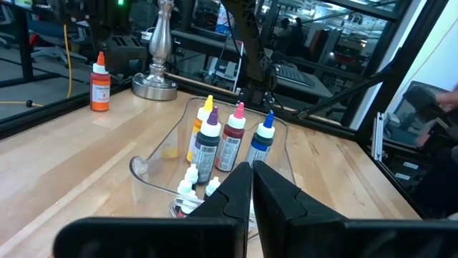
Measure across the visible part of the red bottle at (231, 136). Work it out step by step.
True size ~ 12.2 cm
Edges: (221, 170), (242, 102)
Size in pixels = sqrt((242 - 221)**2 + (170 - 102)**2) = 71 px
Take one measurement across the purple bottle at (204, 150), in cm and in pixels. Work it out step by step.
True size ~ 12.0 cm
Edges: (198, 183), (214, 107)
Size in pixels = sqrt((214 - 198)**2 + (183 - 107)**2) = 78 px
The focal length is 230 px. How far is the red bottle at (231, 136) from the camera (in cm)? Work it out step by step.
Depth = focal length * true size / size in pixels = 230 * 12.2 / 71 = 39.5 cm
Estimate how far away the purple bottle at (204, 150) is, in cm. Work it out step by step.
Depth = focal length * true size / size in pixels = 230 * 12.0 / 78 = 35.4 cm
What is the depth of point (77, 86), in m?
2.81
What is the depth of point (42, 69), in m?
3.00
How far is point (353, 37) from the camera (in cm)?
222.0
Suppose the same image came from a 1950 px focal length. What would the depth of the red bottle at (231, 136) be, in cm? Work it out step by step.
Depth = focal length * true size / size in pixels = 1950 * 12.2 / 71 = 335.1 cm
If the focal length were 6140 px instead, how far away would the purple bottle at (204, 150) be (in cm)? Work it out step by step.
Depth = focal length * true size / size in pixels = 6140 * 12.0 / 78 = 944.6 cm
